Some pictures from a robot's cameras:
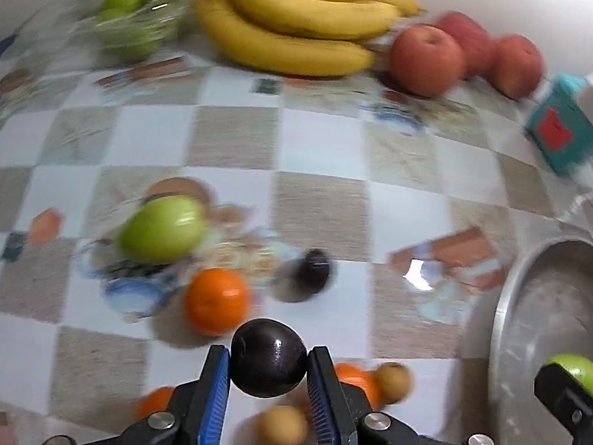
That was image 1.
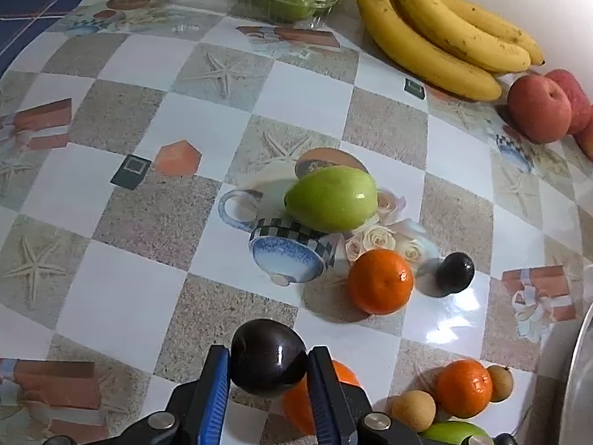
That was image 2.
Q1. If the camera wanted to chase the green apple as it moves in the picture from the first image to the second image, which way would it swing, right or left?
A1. Right

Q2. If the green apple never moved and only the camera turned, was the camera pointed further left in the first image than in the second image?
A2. No

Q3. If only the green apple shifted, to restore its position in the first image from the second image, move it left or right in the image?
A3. Left

